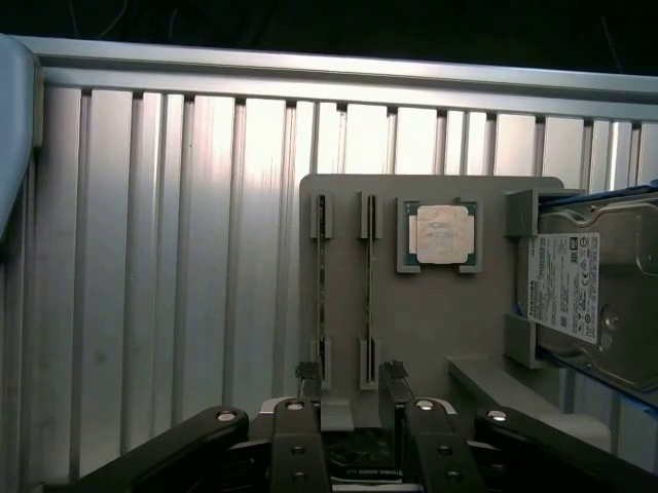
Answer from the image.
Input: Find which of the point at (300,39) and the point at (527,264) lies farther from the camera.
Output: the point at (300,39)
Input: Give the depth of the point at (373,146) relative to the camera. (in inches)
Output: about 12.5 inches
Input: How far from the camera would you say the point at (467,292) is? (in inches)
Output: about 12.4 inches
